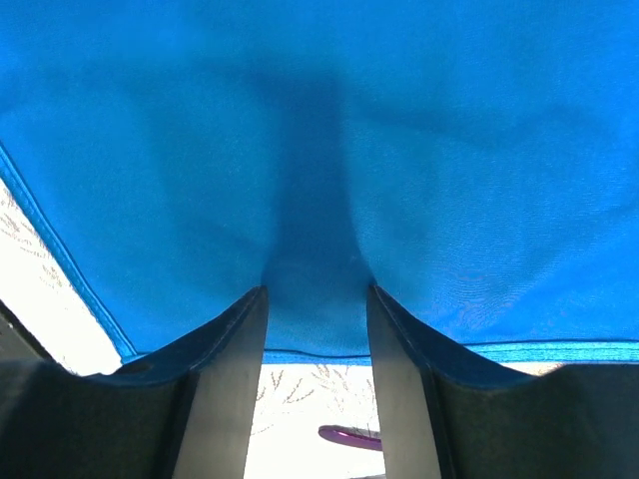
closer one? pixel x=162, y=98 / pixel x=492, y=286 Pixel x=162, y=98
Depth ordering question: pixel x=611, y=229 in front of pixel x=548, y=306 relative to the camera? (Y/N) Y
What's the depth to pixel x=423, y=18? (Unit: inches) Around 3.8 inches
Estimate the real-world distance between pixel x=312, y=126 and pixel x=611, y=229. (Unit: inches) Around 4.0 inches
